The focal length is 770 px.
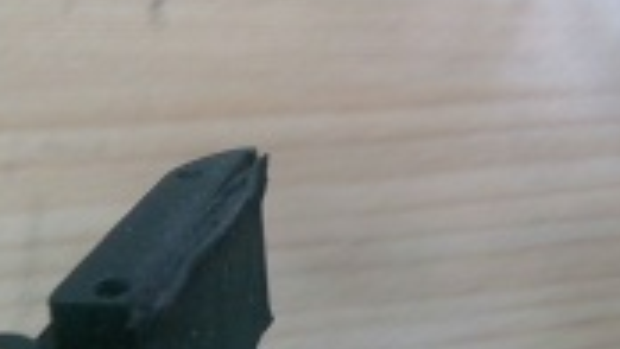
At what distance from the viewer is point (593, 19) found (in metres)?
0.214

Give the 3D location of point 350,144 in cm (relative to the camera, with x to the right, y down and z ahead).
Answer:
(1.0, -0.7, 17.9)

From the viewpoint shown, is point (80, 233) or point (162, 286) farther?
point (80, 233)

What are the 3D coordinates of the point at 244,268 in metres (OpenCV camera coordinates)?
(-0.007, 0.011, 0.094)

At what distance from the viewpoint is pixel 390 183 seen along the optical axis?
0.173m

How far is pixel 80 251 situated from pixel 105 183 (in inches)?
0.66

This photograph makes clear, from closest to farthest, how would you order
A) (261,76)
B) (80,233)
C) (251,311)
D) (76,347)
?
(76,347) → (251,311) → (80,233) → (261,76)

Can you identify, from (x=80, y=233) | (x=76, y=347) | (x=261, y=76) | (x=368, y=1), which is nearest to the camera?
(x=76, y=347)

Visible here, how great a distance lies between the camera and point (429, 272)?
16.0 centimetres

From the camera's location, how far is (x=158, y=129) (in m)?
0.178

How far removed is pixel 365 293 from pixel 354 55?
0.225 ft

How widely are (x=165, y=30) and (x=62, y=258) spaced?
67 millimetres

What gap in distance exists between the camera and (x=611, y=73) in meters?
0.201

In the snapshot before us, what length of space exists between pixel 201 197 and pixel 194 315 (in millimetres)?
16

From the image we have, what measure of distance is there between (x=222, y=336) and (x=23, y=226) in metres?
0.087

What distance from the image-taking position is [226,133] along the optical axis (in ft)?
0.586

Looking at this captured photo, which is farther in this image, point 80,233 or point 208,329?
point 80,233

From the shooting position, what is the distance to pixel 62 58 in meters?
0.190

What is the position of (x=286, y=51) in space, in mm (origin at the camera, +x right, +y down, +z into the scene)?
(-5, -31, 196)

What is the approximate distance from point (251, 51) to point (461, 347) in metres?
0.091

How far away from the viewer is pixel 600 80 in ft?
0.652

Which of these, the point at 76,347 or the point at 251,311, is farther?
the point at 251,311

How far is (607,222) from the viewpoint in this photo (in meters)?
0.171
